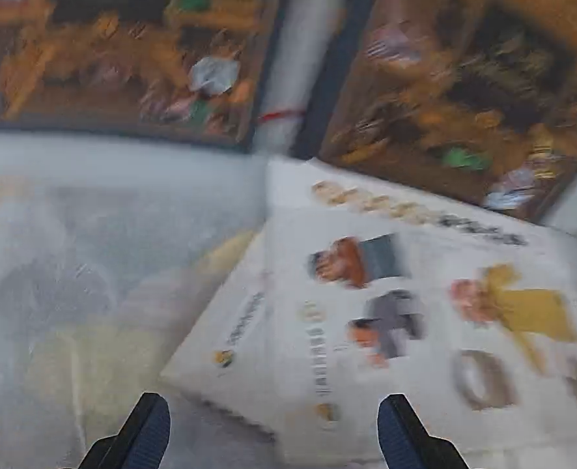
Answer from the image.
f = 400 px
Is point [193, 427] set back farther from the camera than point [538, 283]? (yes/no)
Answer: No
Which one is more in the foreground, point [449, 237] or point [450, 431]?
Answer: Point [450, 431]
Given point [73, 344] and point [238, 214], return the one closer to the camera.
Answer: Point [73, 344]
From this vantage point, how far off is point [192, 290]?
Answer: 0.165 m
Distance from point [73, 344] to point [193, 427]?
Answer: 0.056 m
I'm wondering how far point [449, 237] is from point [192, 290].
Answer: 0.151 m
